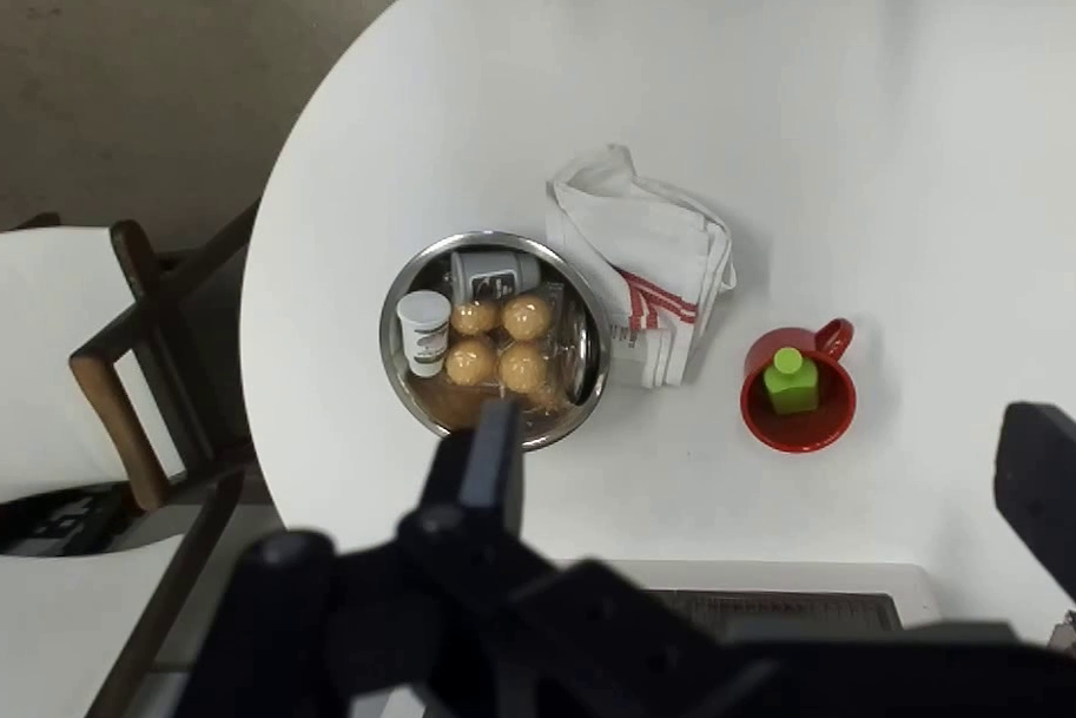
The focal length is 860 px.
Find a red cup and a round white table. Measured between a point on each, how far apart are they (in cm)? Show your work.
Red cup: at (799, 433), depth ≈ 73.6 cm
Round white table: at (971, 198), depth ≈ 72.5 cm
Gap in the image plane ≈ 24.3 cm
Depth gap = 73.6 - 72.5 = 1.1 cm
Distance = √(gap in the image plane² + depth gap²) = √(24.3² + 1.1²) = 24.3 cm
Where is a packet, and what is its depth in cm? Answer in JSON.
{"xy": [568, 338], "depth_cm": 74.3}
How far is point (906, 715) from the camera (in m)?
0.09
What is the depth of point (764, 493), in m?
0.84
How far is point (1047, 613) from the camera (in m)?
0.85
